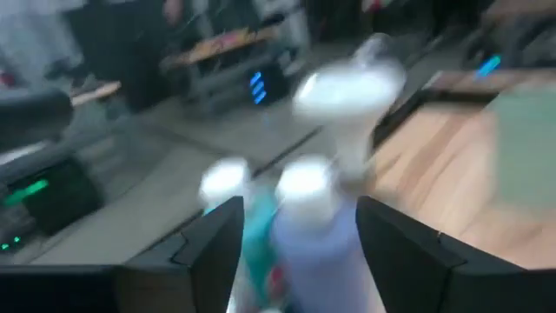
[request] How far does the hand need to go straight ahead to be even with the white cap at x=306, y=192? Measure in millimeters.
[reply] About 20 mm.
